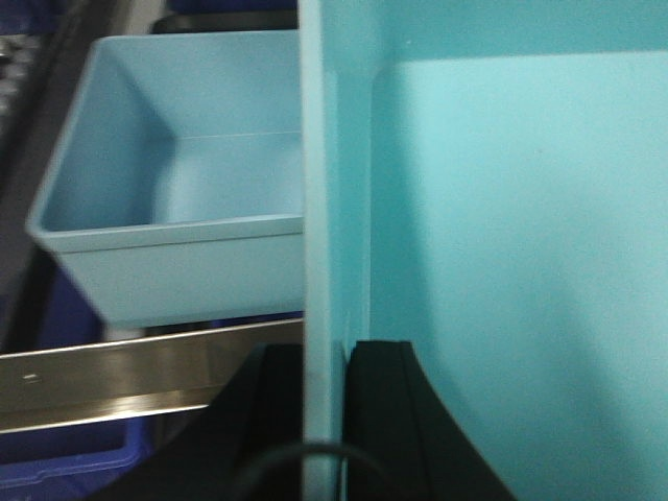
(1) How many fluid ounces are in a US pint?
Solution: 16 fluid ounces
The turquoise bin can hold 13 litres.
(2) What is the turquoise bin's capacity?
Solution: 13 litres
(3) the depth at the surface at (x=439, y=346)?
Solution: It's about 176 mm away.
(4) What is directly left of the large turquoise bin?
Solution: A pale blue bin
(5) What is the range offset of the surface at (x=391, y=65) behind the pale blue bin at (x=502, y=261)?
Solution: Depth difference is 30 mm.
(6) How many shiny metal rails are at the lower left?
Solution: There is one shiny metal rail.
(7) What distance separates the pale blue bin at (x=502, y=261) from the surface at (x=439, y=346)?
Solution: It comes to 41 mm.
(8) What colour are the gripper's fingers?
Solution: Black
